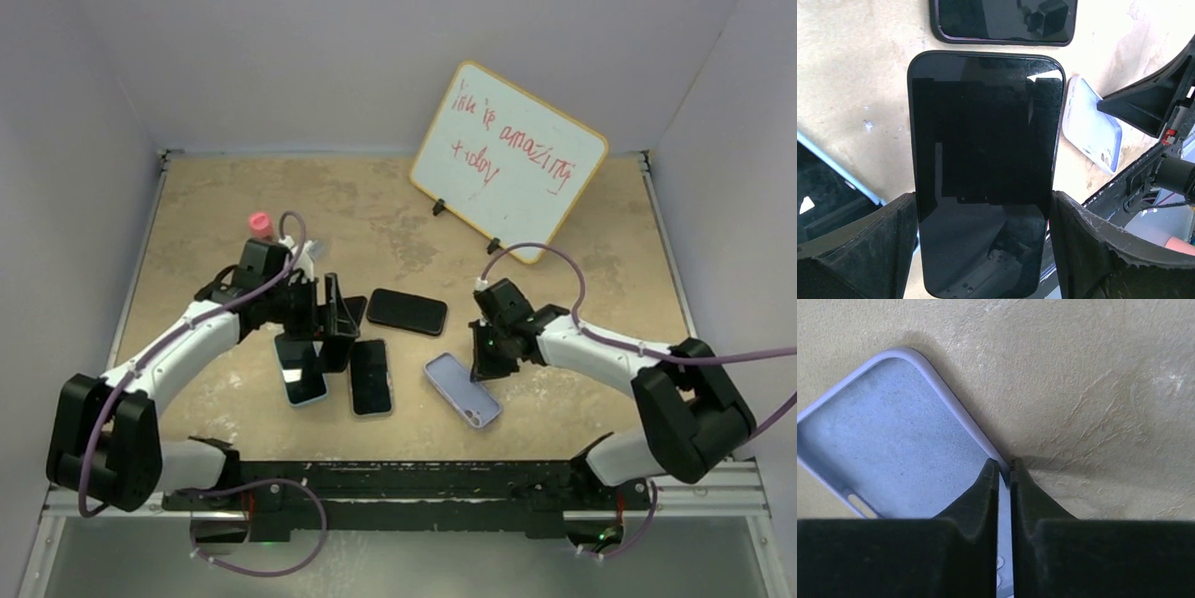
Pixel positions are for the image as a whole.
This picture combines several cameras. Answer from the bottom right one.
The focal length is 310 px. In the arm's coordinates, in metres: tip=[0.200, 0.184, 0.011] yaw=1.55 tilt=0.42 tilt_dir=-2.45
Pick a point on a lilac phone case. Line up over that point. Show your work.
Lilac phone case: at (893, 441)
Where the gripper would land: (1007, 459)
Error right in the picture ≈ -0.060 m
Error up in the picture ≈ 0.002 m
Picture right, in the arm's axes = (cos(yaw), sin(yaw)) = (cos(1.55), sin(1.55)) = (0.021, 1.000)
Picture up, in the arm's axes = (-sin(yaw), cos(yaw)) = (-1.000, 0.021)
Move = error right * picture right + error up * picture up = -0.060 * (0.021, 1.000) + 0.002 * (-1.000, 0.021) = (-0.003, -0.060) m
New position = tip + move = (0.200, 0.184) + (-0.003, -0.060) = (0.197, 0.124) m
Length of the move = sqrt((-0.003)^2 + (-0.060)^2) = 0.060 m
Lined up before moving (within 0.02 m)? 0.060 >= 0.02, so no
